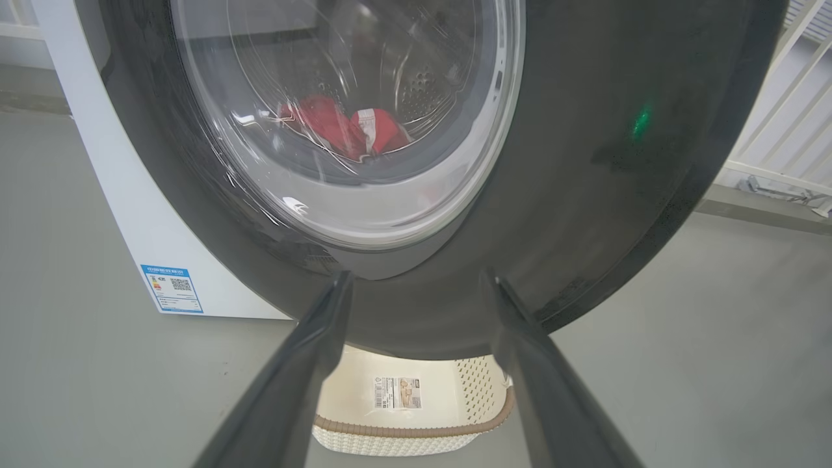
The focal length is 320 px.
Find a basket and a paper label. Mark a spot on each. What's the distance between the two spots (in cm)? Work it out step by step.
Basket: at (460, 389), depth ~ 57.5 cm
Paper label: at (397, 390), depth ~ 55.9 cm
Gap across the image ~ 11.3 cm
Depth gap = 57.5 - 55.9 = 1.6 cm
Straight-line distance = sqrt(gap across the image**2 + depth gap**2) = sqrt(11.3**2 + 1.6**2) = 11.4 cm
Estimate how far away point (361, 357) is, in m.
0.592
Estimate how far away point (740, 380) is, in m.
0.736
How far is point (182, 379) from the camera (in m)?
0.499
